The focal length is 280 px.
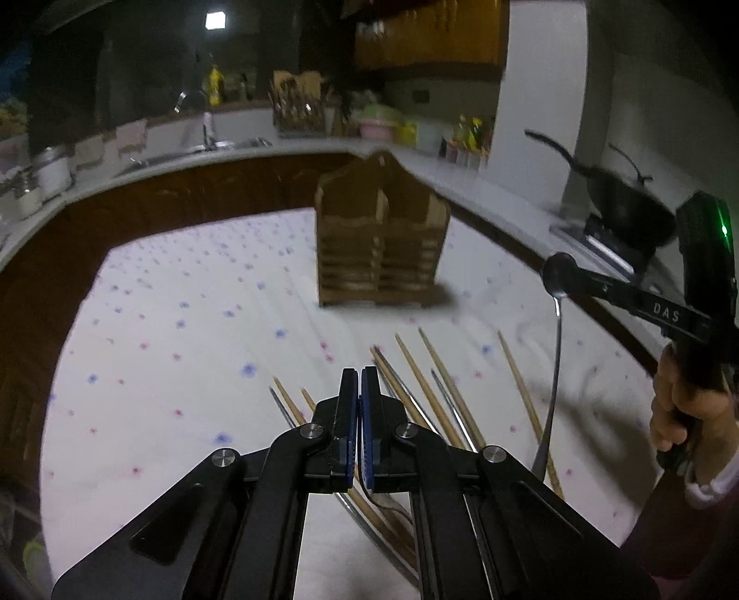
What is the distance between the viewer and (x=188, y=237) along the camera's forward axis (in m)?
0.481

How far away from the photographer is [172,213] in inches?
41.04

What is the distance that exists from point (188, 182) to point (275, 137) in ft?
2.297

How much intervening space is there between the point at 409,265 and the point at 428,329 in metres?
0.080

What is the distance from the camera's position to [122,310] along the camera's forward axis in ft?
0.994

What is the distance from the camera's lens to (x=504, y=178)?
83.4cm

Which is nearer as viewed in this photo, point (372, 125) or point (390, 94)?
point (372, 125)

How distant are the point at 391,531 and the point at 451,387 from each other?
0.154 meters

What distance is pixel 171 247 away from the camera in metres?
0.448

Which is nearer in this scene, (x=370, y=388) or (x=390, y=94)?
(x=370, y=388)

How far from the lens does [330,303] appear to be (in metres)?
0.356

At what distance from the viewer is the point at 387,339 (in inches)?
12.47

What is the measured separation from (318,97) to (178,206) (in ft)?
3.191

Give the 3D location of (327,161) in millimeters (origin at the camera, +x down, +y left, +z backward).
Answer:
(-668, 133, -1220)

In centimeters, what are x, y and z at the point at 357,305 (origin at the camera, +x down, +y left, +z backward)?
(0.3, -0.2, -35.9)

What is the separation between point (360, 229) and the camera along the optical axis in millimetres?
290

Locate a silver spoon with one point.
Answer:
[557, 351]

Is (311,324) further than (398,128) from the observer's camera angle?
No
